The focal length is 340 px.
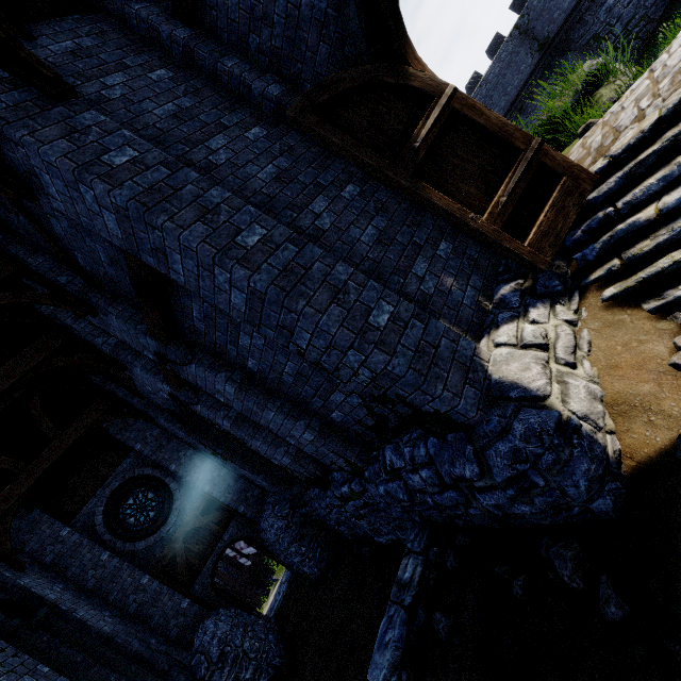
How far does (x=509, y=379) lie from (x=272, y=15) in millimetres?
5331

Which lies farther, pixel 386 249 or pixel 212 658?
pixel 212 658

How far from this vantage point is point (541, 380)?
318 cm

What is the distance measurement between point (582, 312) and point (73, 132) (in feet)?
18.6

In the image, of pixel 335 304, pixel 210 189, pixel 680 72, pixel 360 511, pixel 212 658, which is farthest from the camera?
pixel 212 658

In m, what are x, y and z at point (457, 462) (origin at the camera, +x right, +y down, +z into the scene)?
(1.20, 1.26, 3.51)

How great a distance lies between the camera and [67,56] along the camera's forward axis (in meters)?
4.20

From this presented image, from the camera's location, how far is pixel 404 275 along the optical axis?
4.16 metres

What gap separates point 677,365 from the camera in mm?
2908

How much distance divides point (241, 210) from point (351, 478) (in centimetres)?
485

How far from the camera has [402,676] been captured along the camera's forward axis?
12.7 feet

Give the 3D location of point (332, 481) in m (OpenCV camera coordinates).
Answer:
(-0.17, 2.94, 7.10)

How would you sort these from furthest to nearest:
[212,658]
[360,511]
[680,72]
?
[212,658] → [360,511] → [680,72]

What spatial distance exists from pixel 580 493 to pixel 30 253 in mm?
7891

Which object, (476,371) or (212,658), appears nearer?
(476,371)

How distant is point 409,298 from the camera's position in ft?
13.1

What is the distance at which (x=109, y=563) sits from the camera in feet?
35.6

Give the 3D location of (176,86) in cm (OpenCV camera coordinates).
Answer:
(-221, -341, 457)

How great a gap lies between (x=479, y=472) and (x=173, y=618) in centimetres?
1234

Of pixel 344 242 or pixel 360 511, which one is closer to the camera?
pixel 344 242

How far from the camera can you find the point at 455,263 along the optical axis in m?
4.57

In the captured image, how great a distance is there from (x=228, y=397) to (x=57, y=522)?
32.9 ft

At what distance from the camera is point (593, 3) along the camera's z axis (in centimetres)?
2056
